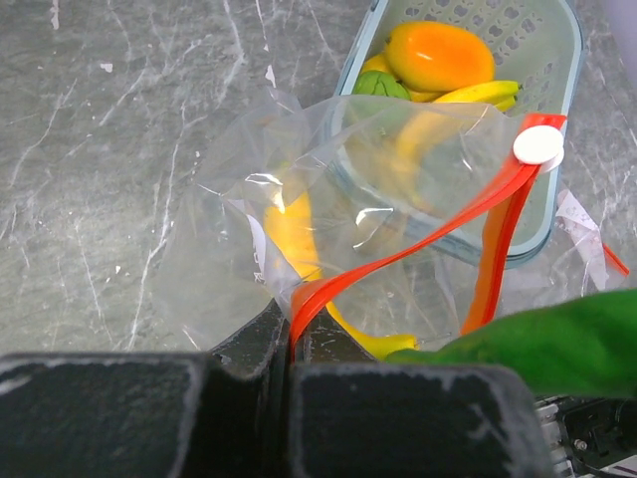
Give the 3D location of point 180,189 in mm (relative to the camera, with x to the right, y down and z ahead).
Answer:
(-143, -54, 408)

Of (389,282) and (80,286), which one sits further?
(389,282)

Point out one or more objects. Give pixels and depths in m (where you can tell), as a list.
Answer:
- teal basket (572, 60): 0.357 m
- clear zip-top bag (229, 229)
- red-orange zipper (398, 255)

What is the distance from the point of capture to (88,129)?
0.397 m

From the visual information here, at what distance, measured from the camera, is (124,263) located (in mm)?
378

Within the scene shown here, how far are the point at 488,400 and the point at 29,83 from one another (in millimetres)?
504

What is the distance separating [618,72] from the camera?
2.081 feet

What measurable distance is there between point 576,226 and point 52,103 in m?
0.634

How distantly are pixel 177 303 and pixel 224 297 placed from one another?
0.149ft

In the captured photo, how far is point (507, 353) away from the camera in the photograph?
0.098 meters

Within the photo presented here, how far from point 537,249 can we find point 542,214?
30 mm

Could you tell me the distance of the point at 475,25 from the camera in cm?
40.8

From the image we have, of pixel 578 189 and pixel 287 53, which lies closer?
pixel 287 53

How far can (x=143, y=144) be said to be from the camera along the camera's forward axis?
40.8cm

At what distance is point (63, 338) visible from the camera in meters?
0.350

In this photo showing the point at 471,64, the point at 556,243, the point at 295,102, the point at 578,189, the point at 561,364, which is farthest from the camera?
the point at 578,189

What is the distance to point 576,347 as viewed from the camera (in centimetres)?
7.8

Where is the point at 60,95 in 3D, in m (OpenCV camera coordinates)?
(-0.265, -0.151, 0.397)
